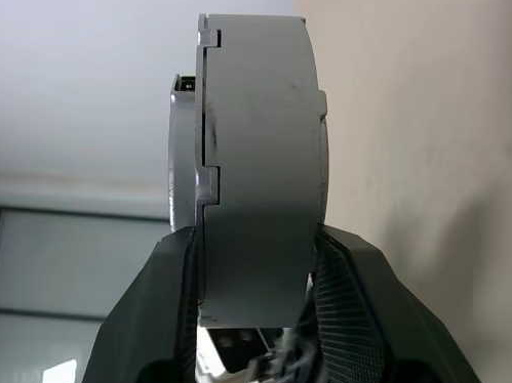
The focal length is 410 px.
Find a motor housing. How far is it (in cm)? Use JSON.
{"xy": [262, 152], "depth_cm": 8.8}
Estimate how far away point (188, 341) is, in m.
0.066
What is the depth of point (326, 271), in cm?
8.4
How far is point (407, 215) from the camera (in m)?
0.241
